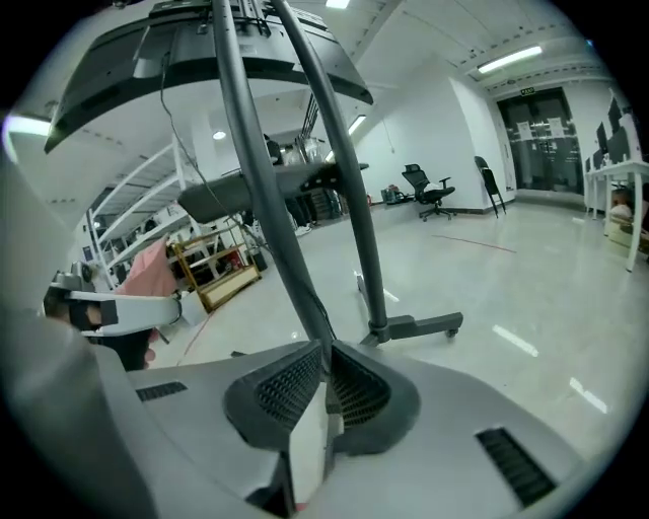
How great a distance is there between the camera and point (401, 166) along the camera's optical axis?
2865 millimetres

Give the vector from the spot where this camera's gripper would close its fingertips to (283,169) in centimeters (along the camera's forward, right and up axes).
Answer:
(16.3, -7.5, 24.2)

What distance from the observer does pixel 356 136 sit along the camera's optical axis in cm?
363.3

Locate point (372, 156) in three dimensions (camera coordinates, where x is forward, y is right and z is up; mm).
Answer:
(3519, 1284, 2927)

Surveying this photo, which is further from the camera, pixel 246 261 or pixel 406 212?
pixel 406 212

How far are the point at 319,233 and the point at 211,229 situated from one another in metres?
1.518

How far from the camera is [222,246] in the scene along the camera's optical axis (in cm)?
180.5

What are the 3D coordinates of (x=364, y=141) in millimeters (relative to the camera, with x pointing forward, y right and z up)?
(3495, 1097, 3434)

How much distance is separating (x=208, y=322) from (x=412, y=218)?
3320 mm

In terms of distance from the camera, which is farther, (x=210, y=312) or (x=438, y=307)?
(x=210, y=312)

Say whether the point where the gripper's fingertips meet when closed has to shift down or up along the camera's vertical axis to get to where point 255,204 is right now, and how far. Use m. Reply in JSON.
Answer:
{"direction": "up", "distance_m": 0.149}

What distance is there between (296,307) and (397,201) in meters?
3.811

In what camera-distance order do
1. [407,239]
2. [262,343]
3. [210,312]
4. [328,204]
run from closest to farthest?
1. [262,343]
2. [210,312]
3. [407,239]
4. [328,204]

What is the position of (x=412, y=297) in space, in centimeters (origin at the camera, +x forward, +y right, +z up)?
(73.4, 45.8, -16.9)

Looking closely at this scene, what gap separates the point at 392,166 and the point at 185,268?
419.7cm

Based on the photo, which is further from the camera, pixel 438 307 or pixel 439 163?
pixel 439 163

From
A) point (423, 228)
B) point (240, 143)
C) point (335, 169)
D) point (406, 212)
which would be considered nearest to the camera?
point (240, 143)

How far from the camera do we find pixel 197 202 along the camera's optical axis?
225 millimetres

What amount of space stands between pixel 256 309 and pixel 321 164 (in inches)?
42.14

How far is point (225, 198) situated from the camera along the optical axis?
25.3cm

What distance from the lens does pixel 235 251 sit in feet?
5.597

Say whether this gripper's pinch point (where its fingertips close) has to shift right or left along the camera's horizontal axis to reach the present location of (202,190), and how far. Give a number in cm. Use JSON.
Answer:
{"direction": "left", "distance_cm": 19.9}

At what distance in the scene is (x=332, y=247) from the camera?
209.6 centimetres

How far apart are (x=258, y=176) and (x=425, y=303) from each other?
0.816m

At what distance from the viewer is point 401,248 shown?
1.392 meters

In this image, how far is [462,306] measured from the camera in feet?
1.793

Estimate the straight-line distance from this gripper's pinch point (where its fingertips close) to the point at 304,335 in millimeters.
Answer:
680
